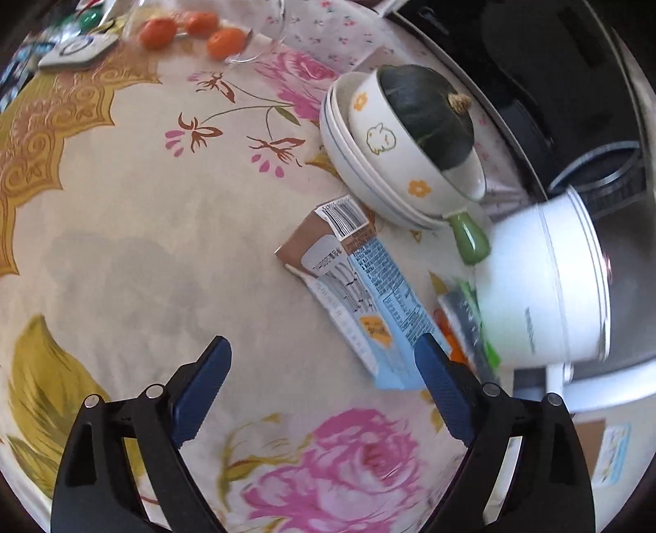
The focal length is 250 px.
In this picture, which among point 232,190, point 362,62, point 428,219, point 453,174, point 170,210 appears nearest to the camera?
point 170,210

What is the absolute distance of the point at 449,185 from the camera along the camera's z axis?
15.8 cm

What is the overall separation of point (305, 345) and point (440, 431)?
0.179 metres

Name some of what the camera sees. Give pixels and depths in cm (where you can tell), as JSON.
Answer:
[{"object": "white electric pot", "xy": [545, 286]}, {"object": "remote", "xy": [77, 49]}, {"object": "dark green squash", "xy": [427, 115], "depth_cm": 14.2}, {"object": "flowered tablecloth", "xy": [143, 205], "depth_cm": 12.1}, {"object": "green wrapper", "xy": [471, 320], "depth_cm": 22.0}]

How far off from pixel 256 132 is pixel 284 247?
0.107m

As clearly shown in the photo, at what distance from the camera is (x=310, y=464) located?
0.432ft

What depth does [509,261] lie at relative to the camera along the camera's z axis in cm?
23.4

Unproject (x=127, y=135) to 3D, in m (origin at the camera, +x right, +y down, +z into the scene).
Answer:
(-0.138, -0.096, 0.119)

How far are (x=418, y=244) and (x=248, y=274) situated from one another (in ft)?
0.567

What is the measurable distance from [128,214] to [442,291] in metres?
0.282

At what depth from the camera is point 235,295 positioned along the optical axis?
140 mm

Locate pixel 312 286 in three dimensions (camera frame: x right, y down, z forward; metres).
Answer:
(-0.006, 0.009, 0.157)

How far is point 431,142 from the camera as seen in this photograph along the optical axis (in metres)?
0.154

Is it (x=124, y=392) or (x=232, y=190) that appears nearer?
(x=124, y=392)

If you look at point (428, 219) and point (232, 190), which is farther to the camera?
point (428, 219)

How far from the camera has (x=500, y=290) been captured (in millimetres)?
239

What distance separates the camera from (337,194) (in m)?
0.202

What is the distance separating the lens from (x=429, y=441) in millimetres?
188
